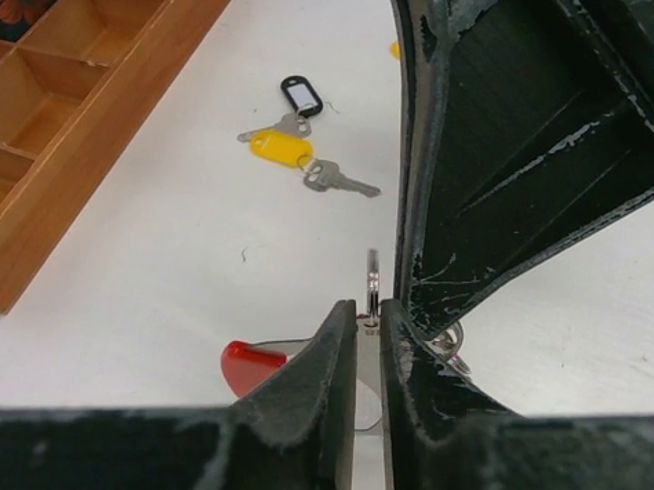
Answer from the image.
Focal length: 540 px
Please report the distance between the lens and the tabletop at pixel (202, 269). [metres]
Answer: 0.343 metres
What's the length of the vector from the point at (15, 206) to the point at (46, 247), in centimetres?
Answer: 3.9 centimetres
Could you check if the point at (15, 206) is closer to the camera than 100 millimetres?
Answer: no
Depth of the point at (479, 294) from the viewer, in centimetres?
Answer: 14.0 centimetres
